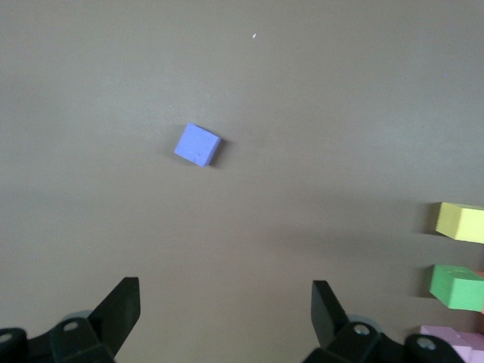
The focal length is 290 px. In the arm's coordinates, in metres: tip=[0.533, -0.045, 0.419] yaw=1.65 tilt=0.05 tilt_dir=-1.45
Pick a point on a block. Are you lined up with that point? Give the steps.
Block: at (197, 145)
Going straight down, the gripper lands at: (249, 196)
Error right in the image ≈ -0.087 m
Error up in the image ≈ 0.100 m
Image right, in the arm's axes = (cos(yaw), sin(yaw)) = (cos(1.65), sin(1.65)) = (-0.079, 0.997)
Image up, in the arm's axes = (-sin(yaw), cos(yaw)) = (-0.997, -0.079)
Move = error right * image right + error up * image up = -0.087 * (-0.079, 0.997) + 0.100 * (-0.997, -0.079) = (-0.093, -0.095) m
Target = tip + move = (0.533, -0.045) + (-0.093, -0.095) = (0.440, -0.140) m
Length of the move = sqrt((-0.093)^2 + (-0.095)^2) = 0.133 m
Lined up (within 0.02 m)? 0.133 >= 0.02, so no
